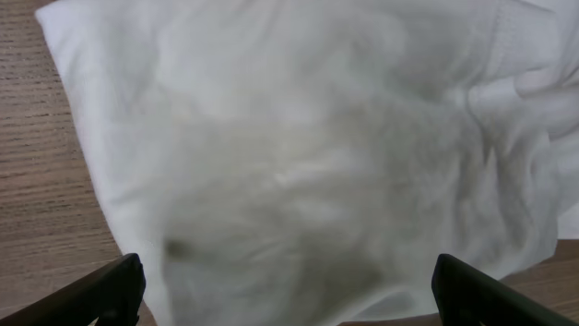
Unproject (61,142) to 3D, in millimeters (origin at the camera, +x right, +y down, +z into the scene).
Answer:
(-99, -9, 128)

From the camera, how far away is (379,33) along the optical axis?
150 mm

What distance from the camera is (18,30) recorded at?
11.8 centimetres

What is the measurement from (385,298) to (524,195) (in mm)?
113

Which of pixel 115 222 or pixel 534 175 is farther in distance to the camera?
pixel 534 175

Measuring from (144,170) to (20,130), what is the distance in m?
0.050

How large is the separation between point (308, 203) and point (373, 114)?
0.192ft

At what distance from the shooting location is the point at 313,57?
0.478 feet

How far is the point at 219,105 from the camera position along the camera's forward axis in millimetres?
140

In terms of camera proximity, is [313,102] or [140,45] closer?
[140,45]

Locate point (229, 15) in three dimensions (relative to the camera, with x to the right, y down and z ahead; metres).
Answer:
(-0.027, -0.066, 0.133)

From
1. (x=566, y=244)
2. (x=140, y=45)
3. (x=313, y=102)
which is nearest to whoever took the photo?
(x=140, y=45)

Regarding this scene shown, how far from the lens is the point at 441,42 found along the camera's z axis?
0.522ft

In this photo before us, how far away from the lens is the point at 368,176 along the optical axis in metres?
0.160

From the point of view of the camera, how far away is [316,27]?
0.143 meters

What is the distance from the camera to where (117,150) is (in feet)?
0.440

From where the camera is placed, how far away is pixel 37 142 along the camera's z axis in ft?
0.415

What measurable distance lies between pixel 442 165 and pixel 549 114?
0.083 m

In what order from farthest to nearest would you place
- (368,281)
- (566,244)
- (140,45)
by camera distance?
(566,244) > (368,281) > (140,45)

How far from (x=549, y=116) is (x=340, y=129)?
0.141 m

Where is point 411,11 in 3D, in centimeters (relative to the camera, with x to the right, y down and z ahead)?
(6.3, -7.7, 15.2)

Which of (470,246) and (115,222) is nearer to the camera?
(115,222)

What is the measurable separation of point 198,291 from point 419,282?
13.0 centimetres
